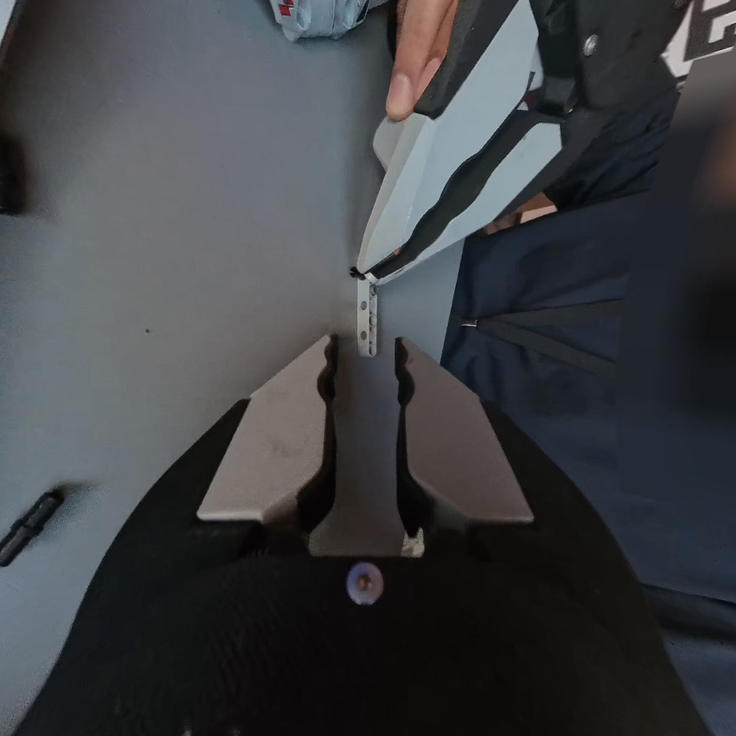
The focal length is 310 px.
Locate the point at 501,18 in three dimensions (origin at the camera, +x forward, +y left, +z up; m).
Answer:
(0.097, -0.042, 0.109)

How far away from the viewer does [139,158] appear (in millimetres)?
91

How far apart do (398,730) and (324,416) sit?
0.061m

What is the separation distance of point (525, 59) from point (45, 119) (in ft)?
0.478

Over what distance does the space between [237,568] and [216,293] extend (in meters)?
0.090

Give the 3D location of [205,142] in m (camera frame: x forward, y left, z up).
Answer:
(0.104, 0.055, 0.076)

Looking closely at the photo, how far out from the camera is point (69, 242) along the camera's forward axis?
0.264 ft

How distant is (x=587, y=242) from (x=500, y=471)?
0.329 meters

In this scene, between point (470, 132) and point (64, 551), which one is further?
point (470, 132)

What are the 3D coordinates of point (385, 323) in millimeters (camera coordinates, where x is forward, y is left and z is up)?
(190, -11, 27)

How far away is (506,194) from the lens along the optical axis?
0.144 m

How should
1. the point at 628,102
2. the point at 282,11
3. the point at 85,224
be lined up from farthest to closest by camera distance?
the point at 628,102 → the point at 282,11 → the point at 85,224

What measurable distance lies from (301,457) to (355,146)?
161 millimetres

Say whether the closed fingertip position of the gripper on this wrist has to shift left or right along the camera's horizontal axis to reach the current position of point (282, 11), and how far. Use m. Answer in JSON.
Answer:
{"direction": "left", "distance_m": 0.031}

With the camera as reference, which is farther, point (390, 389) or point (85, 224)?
point (390, 389)

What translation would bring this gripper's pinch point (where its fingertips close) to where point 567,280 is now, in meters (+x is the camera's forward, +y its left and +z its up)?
(0.148, -0.194, 0.070)

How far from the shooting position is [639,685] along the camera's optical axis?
4.2cm

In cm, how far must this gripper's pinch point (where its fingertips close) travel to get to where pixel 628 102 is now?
37.8

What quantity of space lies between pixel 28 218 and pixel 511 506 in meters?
0.130

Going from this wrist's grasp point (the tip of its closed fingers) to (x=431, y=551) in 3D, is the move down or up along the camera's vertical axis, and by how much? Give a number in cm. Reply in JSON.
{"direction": "down", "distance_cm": 4.9}

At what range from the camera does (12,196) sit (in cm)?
7.0

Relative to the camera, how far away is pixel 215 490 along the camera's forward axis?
6.8cm

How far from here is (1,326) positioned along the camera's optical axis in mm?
72

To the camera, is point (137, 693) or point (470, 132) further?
point (470, 132)

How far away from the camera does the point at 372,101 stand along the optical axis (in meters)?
0.168

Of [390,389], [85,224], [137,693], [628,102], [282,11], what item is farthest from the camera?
[628,102]

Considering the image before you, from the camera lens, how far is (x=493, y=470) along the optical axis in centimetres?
7.3
